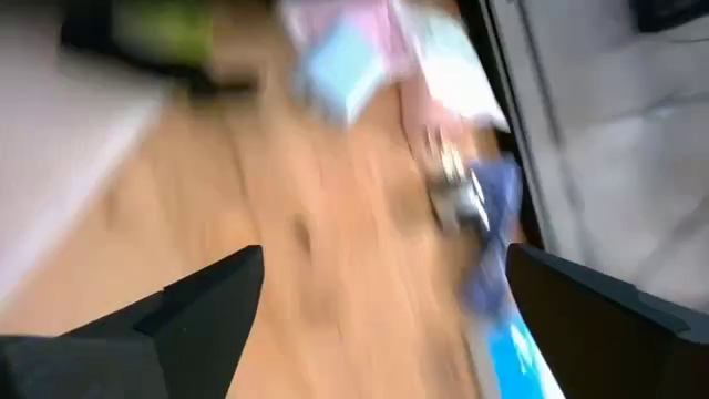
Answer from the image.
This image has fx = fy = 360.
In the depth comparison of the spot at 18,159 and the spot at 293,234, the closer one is the spot at 18,159.
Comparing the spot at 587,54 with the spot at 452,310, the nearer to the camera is the spot at 452,310.
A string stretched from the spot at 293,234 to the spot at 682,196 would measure 337.7 centimeters.
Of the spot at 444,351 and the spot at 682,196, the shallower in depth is the spot at 444,351.
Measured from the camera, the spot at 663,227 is 240.7 centimeters away.
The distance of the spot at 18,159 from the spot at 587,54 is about 260.2 centimeters.
